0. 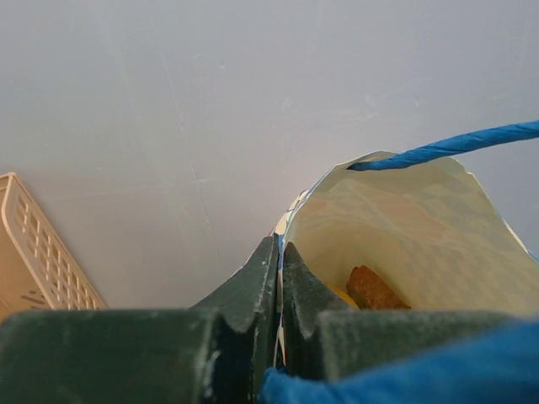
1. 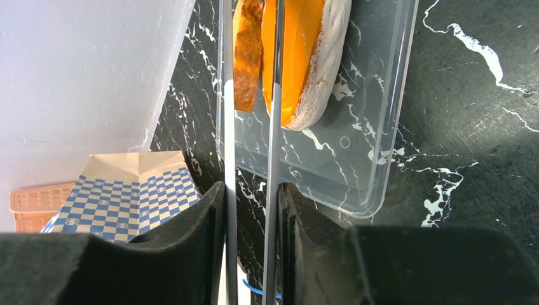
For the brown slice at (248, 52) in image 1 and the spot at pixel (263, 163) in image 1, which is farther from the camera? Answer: The spot at pixel (263, 163) in image 1.
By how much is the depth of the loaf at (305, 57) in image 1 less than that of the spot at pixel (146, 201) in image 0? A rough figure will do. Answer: 16 centimeters.
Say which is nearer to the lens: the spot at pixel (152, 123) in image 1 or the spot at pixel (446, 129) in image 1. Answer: The spot at pixel (446, 129) in image 1.
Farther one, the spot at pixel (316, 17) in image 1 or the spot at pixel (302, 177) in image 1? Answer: The spot at pixel (302, 177) in image 1.
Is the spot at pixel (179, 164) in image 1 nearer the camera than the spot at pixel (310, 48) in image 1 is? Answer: No.
